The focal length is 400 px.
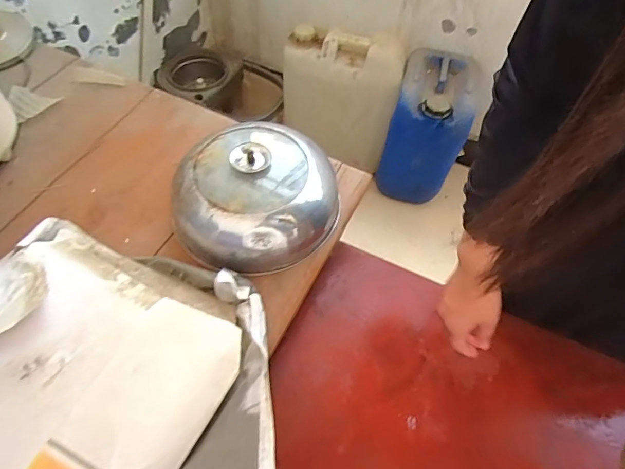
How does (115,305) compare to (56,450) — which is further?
(115,305)

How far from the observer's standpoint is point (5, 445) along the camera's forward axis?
0.402m

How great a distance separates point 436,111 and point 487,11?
37.6cm

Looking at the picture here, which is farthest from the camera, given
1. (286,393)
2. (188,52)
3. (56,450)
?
(188,52)

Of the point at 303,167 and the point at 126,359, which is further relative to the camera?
the point at 303,167

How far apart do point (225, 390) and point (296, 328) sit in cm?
16.3

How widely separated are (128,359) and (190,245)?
17.7cm

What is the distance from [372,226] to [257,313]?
935 millimetres

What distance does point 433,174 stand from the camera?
49.42 inches

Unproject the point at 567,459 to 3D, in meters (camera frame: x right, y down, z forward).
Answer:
(0.340, 0.300, 0.535)

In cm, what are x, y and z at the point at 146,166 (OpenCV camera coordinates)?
(-28.3, -11.5, 68.4)

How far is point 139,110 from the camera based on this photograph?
745mm

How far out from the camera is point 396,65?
111.7 centimetres

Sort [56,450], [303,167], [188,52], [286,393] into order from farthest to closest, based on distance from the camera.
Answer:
[188,52], [303,167], [286,393], [56,450]

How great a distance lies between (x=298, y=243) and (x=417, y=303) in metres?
0.215

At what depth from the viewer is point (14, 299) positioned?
0.467 m

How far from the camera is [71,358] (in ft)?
1.477

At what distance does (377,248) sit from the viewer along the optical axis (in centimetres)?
136.5

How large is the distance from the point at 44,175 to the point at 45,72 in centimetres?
32.5

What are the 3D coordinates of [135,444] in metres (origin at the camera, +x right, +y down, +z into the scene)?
(-0.180, 0.213, 0.409)

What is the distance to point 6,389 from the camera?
42.8 centimetres

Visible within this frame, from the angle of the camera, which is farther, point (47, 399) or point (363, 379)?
point (363, 379)

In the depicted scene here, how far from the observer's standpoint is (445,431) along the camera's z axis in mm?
542
